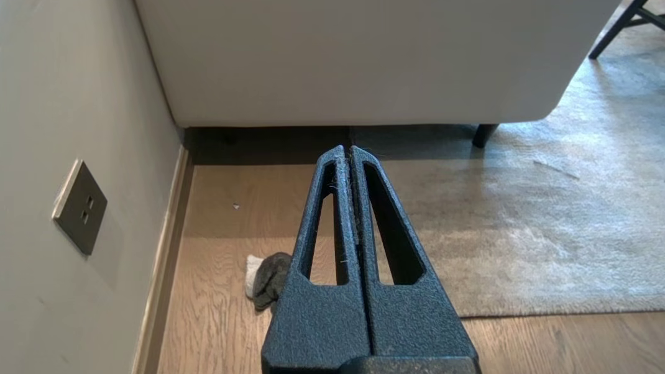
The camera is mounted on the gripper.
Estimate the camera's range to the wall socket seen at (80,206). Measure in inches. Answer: 18.0 inches.
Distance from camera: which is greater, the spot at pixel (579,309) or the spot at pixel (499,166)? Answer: The spot at pixel (499,166).
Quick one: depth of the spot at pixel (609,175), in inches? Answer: 41.3 inches.
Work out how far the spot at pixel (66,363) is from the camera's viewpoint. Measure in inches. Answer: 17.3 inches.
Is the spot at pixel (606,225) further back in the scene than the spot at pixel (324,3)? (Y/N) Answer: Y.
